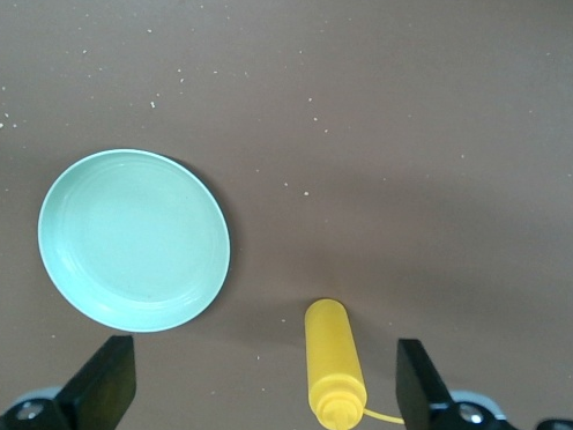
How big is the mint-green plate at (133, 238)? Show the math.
Real size ≈ 19.7 cm
Edge pixels: (38, 240), (228, 240)
Size in pixels = 228 − 38 = 190 px
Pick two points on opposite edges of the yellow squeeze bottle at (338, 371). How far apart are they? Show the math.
Real size ≈ 4.6 cm
Edge pixels: (307, 373), (360, 370)
Size in pixels = √((360 − 307)² + (373 − 370)²) = 53 px
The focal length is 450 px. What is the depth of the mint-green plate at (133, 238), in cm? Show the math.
Distance from the camera = focal length × real size ÷ size in pixels = 450 × 19.7 ÷ 190 = 46.7 cm
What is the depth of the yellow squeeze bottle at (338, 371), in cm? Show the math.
Distance from the camera = focal length × real size ÷ size in pixels = 450 × 4.6 ÷ 53 = 39.1 cm
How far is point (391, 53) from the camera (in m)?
0.432
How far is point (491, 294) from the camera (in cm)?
48.6
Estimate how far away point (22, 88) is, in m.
0.448
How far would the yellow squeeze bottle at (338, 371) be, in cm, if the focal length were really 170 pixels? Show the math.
Distance from the camera = focal length × real size ÷ size in pixels = 170 × 4.6 ÷ 53 = 14.8 cm
